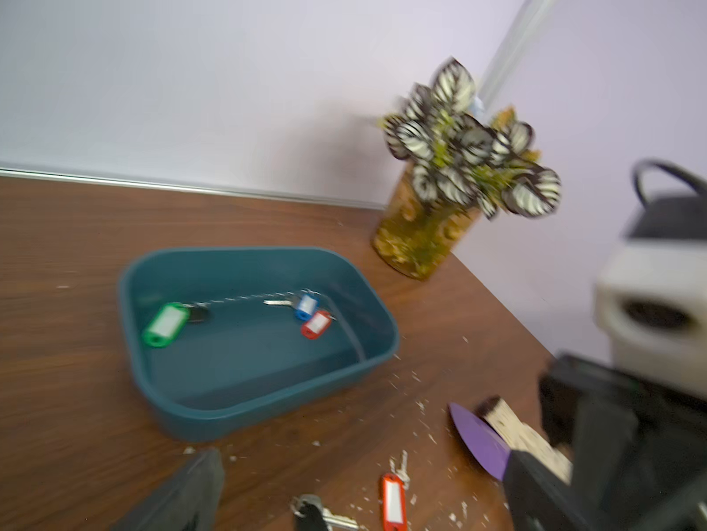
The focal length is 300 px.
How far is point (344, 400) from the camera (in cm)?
32.1
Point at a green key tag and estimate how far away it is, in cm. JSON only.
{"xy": [163, 328], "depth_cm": 27.5}
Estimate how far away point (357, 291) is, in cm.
37.8
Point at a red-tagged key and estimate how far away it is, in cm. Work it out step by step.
Position in the image: (316, 325)
Edges: (305, 336), (329, 312)
Apparent size = √((329 − 305)² + (336 − 312)²) = 34 px
Physical size ≈ 4.2 cm
Distance from the camera = focal length × physical size / apparent size = 300 × 4.2 / 34 = 37.1 cm
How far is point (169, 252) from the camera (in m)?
0.27
